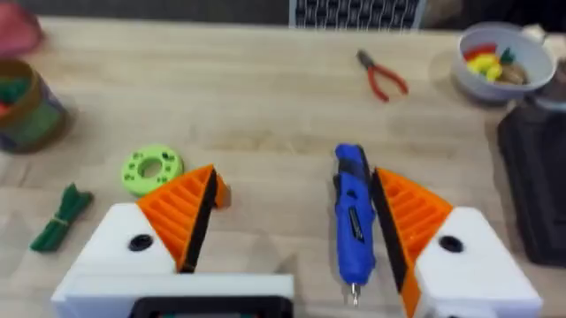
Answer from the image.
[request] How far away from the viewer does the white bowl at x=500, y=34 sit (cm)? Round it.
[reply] 57cm
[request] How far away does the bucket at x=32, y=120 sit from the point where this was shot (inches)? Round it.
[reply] 20in
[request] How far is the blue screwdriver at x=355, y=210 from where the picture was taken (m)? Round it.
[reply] 0.43m
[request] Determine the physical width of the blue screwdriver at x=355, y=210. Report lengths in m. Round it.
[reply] 0.05m
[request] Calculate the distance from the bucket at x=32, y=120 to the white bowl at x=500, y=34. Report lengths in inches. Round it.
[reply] 31in
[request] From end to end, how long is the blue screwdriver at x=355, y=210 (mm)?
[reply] 206mm
